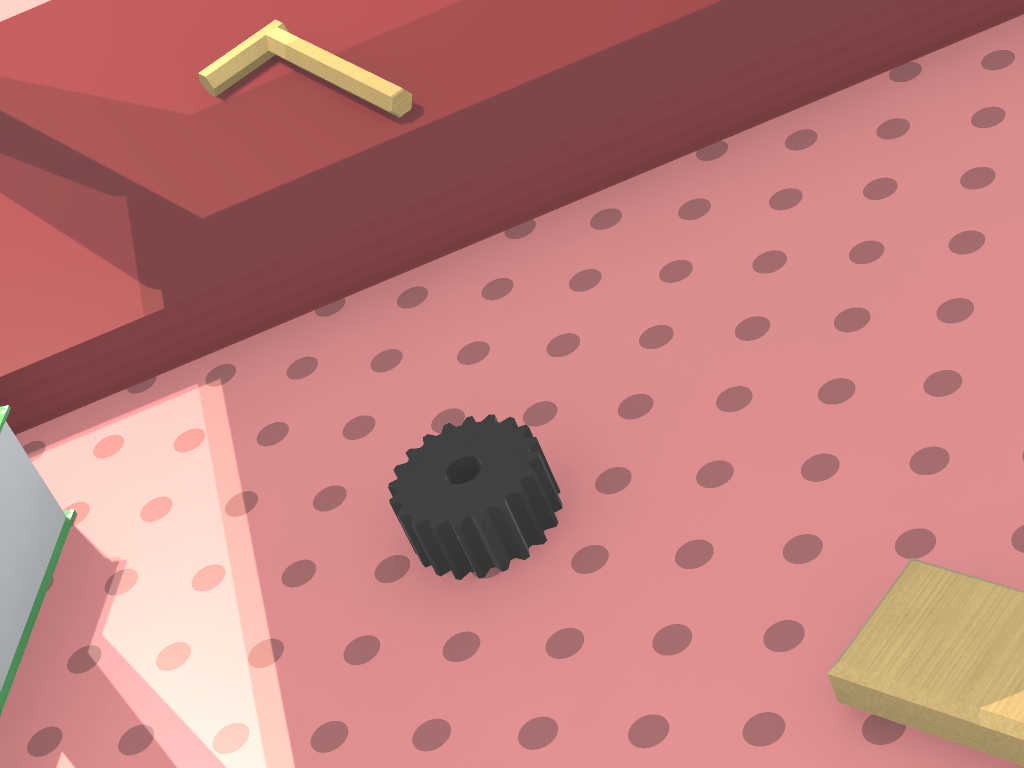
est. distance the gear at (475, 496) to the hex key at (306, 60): 0.185 meters
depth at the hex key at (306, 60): 0.625 meters
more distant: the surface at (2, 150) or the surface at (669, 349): the surface at (2, 150)
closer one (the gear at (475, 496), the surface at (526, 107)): the gear at (475, 496)
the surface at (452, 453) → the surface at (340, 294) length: 0.095 meters
